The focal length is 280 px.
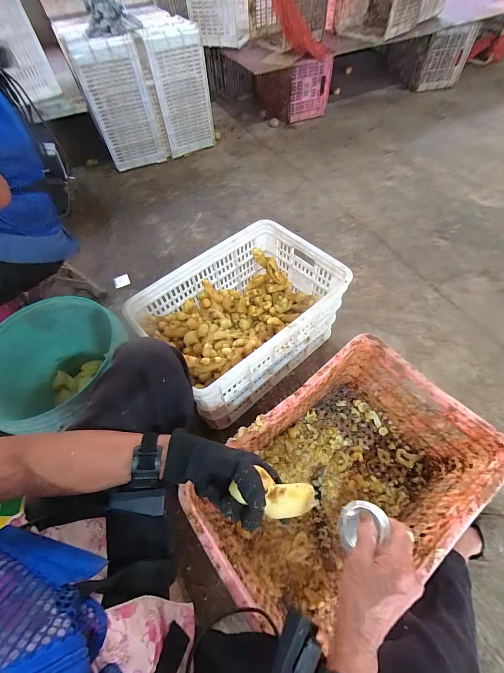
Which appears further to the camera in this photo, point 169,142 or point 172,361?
point 169,142

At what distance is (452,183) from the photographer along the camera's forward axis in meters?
1.352

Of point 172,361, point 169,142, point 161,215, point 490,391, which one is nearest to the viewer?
point 172,361

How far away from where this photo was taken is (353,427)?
79.0 centimetres

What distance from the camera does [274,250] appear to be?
0.926 metres

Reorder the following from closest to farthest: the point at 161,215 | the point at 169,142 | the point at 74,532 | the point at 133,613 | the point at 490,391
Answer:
the point at 133,613, the point at 74,532, the point at 490,391, the point at 161,215, the point at 169,142

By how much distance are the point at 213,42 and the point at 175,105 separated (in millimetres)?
594

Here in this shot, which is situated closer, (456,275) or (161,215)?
(456,275)

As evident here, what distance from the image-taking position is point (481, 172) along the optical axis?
4.472ft

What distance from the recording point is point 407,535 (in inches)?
12.66

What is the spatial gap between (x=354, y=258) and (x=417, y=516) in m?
0.900

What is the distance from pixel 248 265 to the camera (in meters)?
0.976

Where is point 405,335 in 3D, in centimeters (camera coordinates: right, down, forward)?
(51.8, -0.2, 95.2)

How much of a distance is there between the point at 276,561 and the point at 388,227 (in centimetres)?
124.5

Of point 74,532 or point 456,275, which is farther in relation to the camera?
point 456,275

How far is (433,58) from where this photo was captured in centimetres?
172.9

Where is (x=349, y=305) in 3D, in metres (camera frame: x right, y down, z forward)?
(0.357, -0.111, 1.030)

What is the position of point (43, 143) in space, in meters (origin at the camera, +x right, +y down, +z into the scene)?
(-0.597, -0.552, 0.809)

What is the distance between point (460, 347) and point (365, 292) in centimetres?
34.9

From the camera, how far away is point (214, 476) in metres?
0.366

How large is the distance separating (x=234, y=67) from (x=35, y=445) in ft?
7.279

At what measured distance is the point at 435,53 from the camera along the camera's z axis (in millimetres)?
1711

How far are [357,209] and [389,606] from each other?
1368 mm
